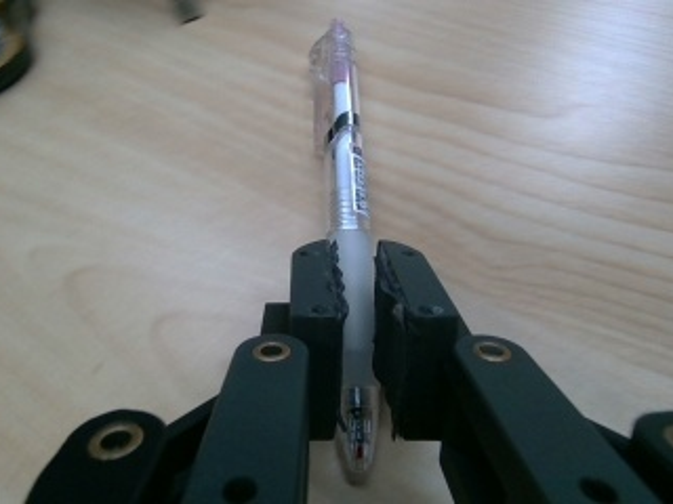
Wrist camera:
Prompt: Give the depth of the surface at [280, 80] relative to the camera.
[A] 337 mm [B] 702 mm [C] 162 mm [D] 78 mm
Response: C

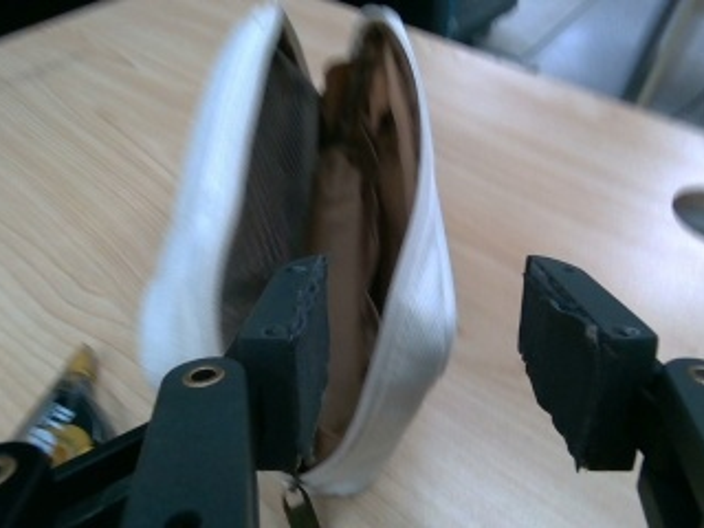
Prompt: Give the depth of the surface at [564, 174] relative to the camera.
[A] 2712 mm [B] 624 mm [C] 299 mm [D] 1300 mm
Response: C

